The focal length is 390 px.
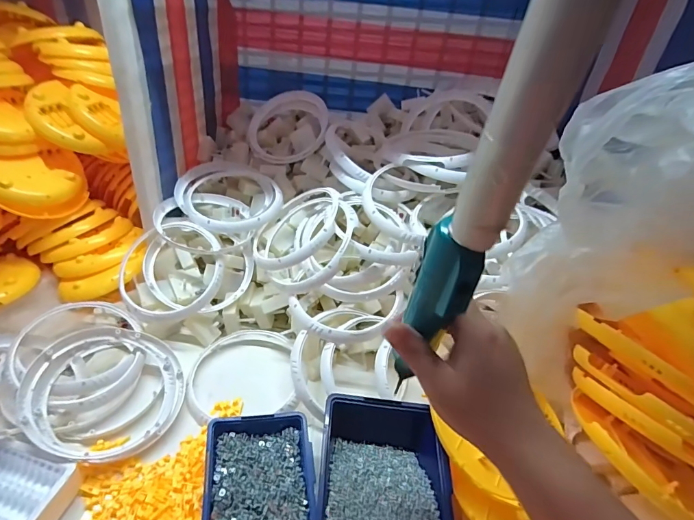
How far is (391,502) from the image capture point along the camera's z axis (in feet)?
1.45

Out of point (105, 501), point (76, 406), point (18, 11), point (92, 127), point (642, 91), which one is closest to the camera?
point (642, 91)

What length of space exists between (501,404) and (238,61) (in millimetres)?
913

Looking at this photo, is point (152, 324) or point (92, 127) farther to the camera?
point (92, 127)

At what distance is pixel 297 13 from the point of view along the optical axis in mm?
855

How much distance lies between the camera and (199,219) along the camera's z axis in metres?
0.69

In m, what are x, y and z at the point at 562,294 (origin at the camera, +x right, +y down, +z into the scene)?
(0.268, 0.044, 0.525)

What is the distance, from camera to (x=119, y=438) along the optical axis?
1.633 feet

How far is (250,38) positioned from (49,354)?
0.77 m

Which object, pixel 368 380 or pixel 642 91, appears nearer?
pixel 642 91

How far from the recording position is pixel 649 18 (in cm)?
65.2

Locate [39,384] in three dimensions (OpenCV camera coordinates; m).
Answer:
(-0.409, 0.166, 0.477)

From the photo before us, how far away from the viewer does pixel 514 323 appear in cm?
53.3

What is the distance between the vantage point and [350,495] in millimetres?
443

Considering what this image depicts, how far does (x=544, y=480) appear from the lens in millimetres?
267

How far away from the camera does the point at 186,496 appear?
1.441ft

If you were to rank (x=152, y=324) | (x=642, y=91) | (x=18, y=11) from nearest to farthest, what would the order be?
1. (x=642, y=91)
2. (x=152, y=324)
3. (x=18, y=11)

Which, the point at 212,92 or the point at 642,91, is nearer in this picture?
the point at 642,91

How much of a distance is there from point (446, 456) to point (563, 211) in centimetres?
30.8

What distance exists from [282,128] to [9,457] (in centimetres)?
80.1

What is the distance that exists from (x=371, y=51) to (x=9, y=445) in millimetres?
962

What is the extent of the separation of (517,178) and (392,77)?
817mm

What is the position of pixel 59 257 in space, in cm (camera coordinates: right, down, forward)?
(-57.0, -0.5, 71.5)
